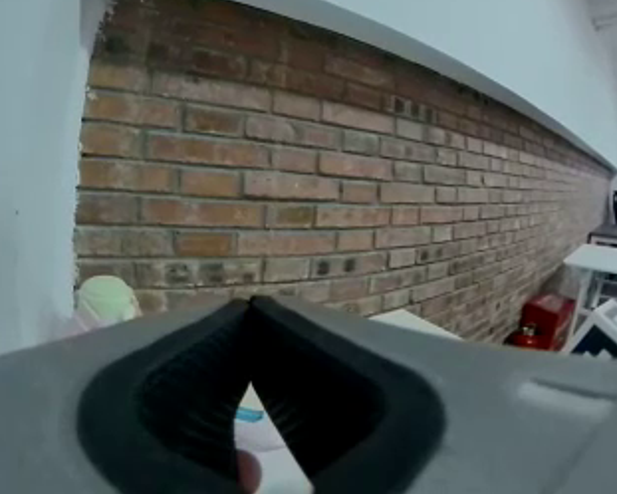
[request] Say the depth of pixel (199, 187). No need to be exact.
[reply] 51 cm
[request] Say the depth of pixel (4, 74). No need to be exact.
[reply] 17 cm
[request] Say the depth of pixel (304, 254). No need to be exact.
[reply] 67 cm
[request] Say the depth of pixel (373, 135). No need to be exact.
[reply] 70 cm
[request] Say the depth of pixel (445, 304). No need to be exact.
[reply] 104 cm
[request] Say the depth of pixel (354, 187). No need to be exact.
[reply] 70 cm
